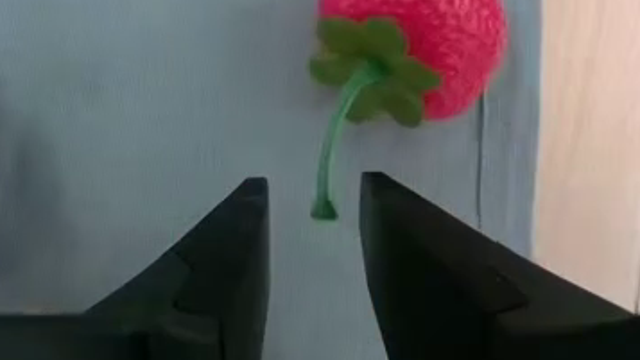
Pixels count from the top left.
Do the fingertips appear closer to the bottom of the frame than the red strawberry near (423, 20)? Yes.
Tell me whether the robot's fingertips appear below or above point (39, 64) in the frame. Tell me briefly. In the frame, the robot's fingertips are below point (39, 64).
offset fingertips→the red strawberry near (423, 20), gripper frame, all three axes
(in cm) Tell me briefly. 2.1cm right, 3.2cm up and 1.2cm forward, relative to the hand.
